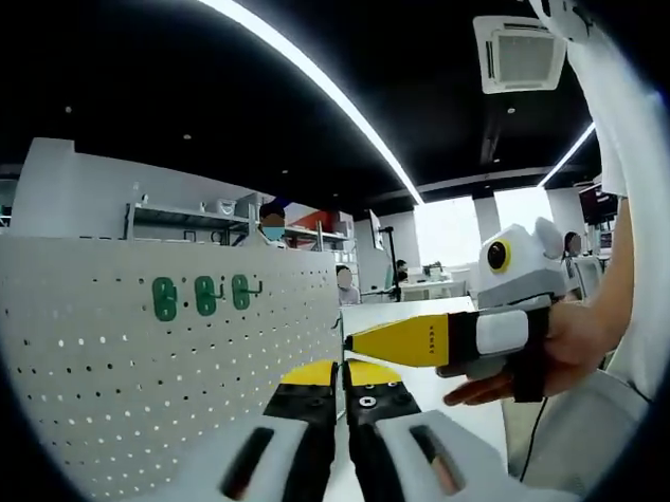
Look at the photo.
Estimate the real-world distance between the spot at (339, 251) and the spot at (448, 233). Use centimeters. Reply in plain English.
The distance separating the spot at (339, 251) and the spot at (448, 233) is roughly 280.0 cm.
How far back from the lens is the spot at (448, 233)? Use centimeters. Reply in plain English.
The range from the camera to the spot at (448, 233) is 501.5 cm.
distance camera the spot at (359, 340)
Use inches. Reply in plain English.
In this image, the depth of the spot at (359, 340) is roughly 4.1 in.
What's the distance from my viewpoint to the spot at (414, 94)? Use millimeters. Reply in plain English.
The camera is separated from the spot at (414, 94) by 2034 mm.
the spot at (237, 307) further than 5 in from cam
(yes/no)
yes
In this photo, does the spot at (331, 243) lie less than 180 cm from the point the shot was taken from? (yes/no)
no
